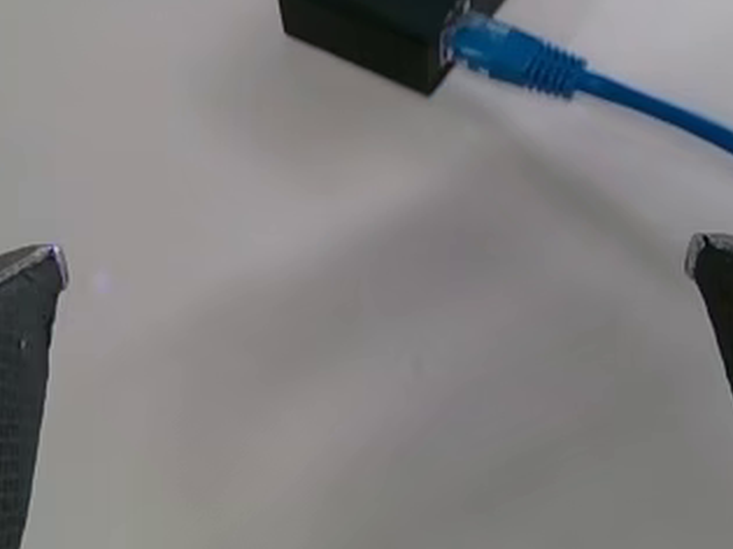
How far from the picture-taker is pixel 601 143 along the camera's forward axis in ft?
0.688

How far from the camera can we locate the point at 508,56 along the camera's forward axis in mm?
210

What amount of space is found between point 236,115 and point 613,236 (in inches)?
3.67

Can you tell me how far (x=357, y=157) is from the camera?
0.705 ft

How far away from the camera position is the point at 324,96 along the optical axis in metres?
0.224

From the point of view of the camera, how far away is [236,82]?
0.229 metres

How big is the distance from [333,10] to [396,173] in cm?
4.2

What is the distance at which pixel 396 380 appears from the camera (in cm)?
18.2

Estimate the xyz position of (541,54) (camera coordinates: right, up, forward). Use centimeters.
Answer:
(3.9, 5.0, 20.9)

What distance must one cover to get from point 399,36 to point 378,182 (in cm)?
3.4

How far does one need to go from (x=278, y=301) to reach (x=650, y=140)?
0.090 metres

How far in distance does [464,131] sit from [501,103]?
0.47 inches

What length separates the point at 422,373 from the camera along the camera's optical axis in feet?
0.598

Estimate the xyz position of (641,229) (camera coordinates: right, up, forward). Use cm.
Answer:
(5.7, 1.0, 19.7)

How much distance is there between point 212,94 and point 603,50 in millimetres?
96

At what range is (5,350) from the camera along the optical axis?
3.25 inches

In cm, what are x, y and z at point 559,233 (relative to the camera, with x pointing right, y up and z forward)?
(4.1, 0.9, 19.8)

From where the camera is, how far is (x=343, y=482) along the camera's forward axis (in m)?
0.169
